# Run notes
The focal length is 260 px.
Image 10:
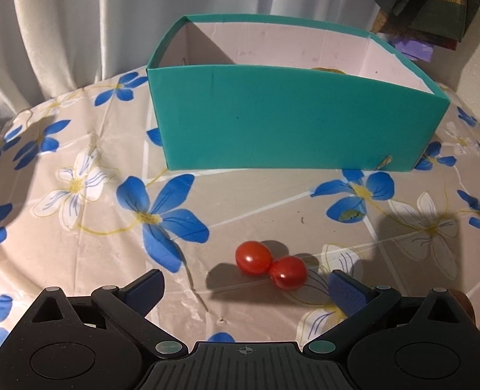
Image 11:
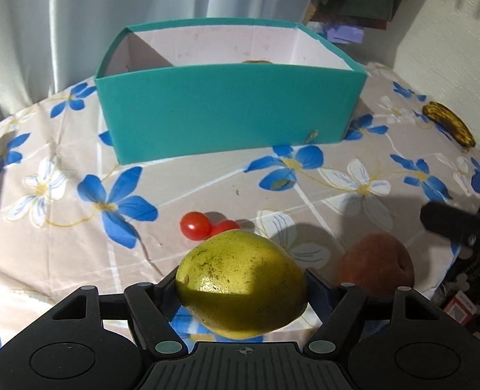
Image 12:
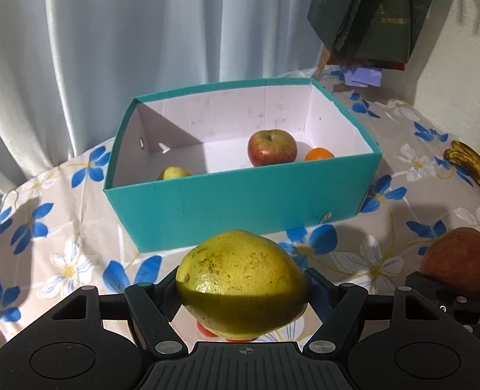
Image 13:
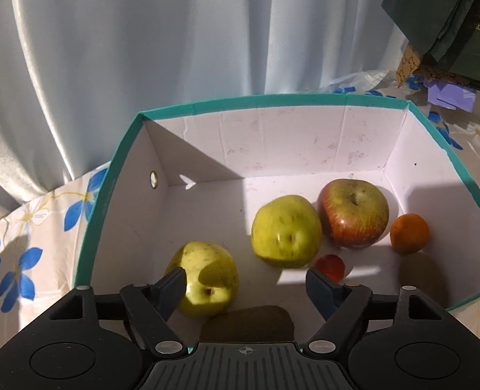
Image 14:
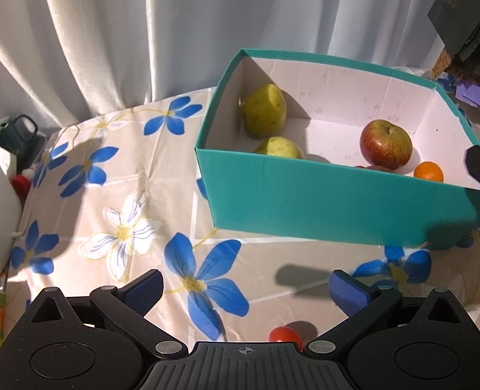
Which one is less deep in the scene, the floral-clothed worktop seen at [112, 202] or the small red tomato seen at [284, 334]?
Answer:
I'd say the small red tomato.
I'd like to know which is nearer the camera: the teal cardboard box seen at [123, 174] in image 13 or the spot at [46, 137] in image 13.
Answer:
Going with the teal cardboard box seen at [123, 174] in image 13.
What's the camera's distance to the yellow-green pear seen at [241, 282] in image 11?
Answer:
10.4 cm, roughly.
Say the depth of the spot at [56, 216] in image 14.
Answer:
Depth: 29.2 cm.
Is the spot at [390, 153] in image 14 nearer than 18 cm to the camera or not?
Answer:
no
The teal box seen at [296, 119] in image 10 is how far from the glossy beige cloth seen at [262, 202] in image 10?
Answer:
Around 8.0 cm, point to point.
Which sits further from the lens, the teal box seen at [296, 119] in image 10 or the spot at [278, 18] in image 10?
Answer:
That would be the spot at [278, 18] in image 10.
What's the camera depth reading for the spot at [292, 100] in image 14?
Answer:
That's 35.5 cm.
